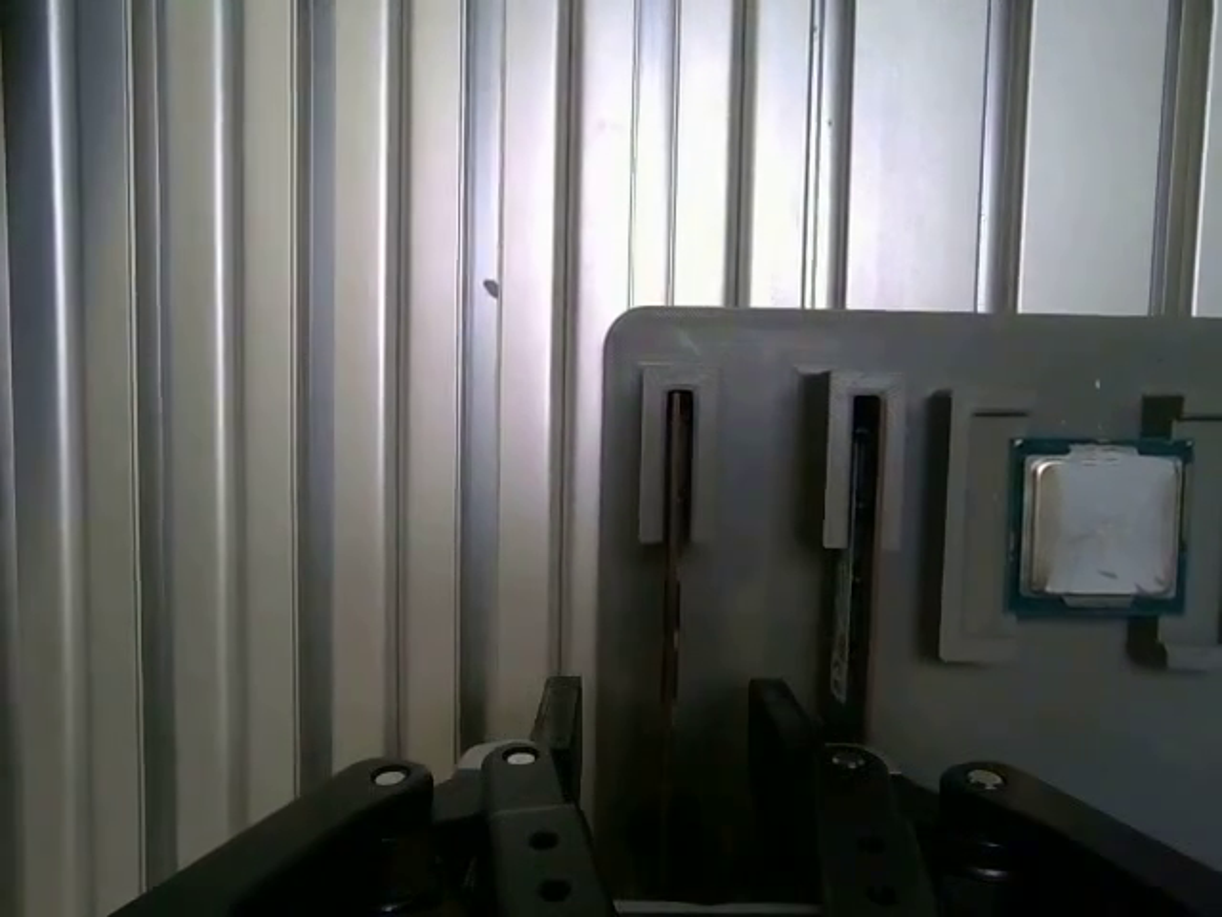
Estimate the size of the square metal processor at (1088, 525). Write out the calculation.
Real size: about 3.4 cm
Opposite edges: (1013, 524), (1183, 528)
Apparent size = sqrt((1183 - 1013)^2 + (528 - 524)^2) = 170 px
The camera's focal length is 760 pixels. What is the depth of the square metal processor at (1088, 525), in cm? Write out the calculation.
Depth = focal length * real size / apparent size = 760 * 3.4 / 170 = 15.2 cm
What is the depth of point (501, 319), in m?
0.18
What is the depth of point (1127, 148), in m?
0.17
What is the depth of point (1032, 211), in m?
0.17
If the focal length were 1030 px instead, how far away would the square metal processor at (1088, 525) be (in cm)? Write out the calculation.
Depth = focal length * real size / apparent size = 1030 * 3.4 / 170 = 20.6 cm
